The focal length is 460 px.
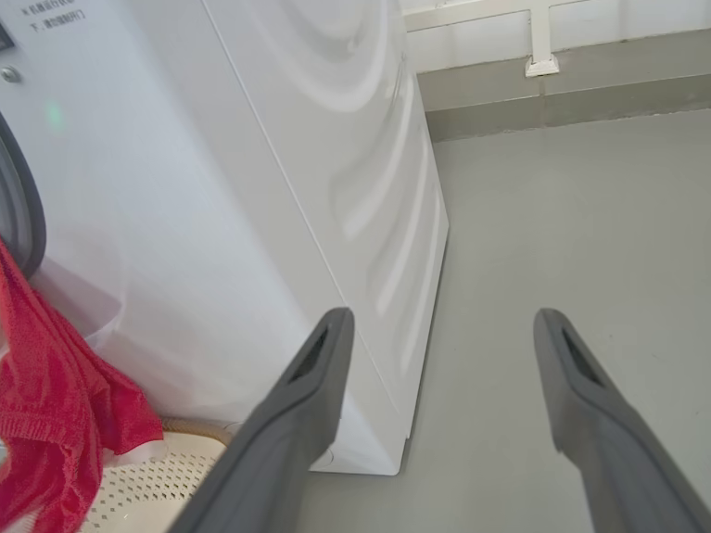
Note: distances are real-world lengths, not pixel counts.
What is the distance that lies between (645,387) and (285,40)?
49.4cm

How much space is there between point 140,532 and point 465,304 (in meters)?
0.494

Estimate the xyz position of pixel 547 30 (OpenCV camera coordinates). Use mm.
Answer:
(427, -532, 981)

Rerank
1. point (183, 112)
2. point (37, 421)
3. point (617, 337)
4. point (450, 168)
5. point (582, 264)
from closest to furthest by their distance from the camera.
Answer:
point (183, 112) < point (37, 421) < point (617, 337) < point (582, 264) < point (450, 168)

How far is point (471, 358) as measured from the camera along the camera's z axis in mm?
583

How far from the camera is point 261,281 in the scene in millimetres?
302

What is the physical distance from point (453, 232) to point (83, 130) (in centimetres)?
62.8

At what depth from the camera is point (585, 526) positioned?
390mm

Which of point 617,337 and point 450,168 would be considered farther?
point 450,168

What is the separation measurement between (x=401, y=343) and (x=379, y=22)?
359mm

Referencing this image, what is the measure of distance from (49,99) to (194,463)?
0.375 metres

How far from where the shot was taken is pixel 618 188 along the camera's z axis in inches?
29.60

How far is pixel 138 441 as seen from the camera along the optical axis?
41.4cm

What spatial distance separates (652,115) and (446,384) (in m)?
0.775

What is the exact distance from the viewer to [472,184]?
0.905 metres

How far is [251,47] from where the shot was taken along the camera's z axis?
28.8cm

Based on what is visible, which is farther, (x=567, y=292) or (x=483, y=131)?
(x=483, y=131)

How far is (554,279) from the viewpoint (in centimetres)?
63.9

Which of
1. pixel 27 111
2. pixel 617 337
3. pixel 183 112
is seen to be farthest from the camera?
pixel 617 337

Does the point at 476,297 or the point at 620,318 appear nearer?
the point at 620,318

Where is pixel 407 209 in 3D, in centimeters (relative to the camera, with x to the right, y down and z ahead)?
(6.5, -7.3, 57.2)

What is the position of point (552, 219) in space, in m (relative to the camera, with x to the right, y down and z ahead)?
(0.336, -0.083, 0.747)

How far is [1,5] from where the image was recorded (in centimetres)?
22.1
